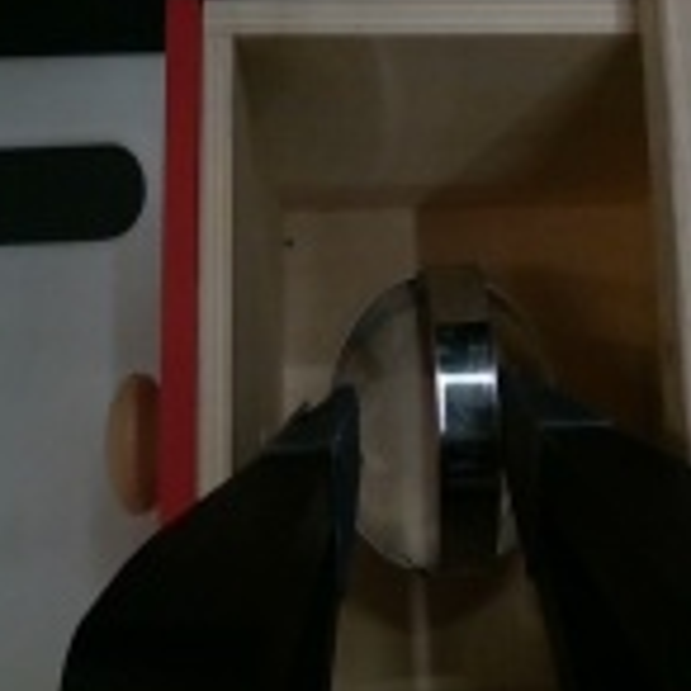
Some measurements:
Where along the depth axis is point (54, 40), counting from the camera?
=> 24.9 cm
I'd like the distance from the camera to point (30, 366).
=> 23.4 cm
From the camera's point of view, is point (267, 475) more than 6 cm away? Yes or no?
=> yes
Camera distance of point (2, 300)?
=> 23.6 cm
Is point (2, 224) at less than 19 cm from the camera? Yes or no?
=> no
